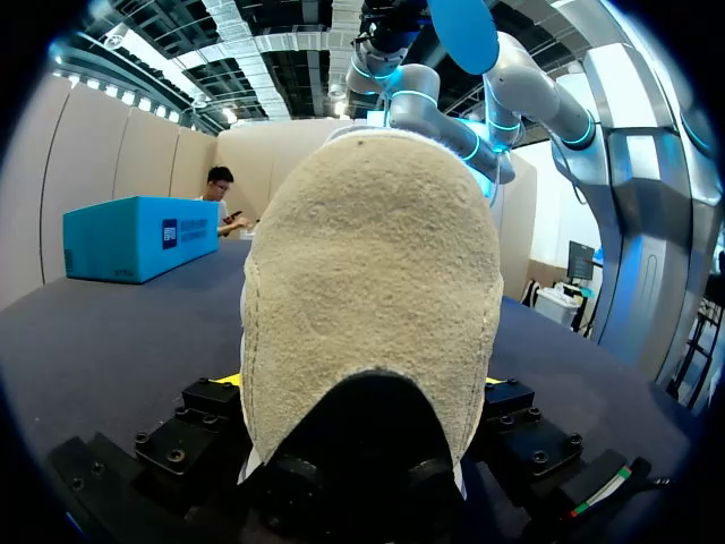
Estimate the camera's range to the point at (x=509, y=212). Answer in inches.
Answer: 86.8 in
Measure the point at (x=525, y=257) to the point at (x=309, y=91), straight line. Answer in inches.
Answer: 204.2 in
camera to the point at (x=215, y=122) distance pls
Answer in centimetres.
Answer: 411.1 cm
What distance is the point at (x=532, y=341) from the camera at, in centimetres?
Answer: 21.5 cm
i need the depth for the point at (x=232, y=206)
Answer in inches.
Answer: 87.4 in
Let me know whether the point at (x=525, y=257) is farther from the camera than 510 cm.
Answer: no
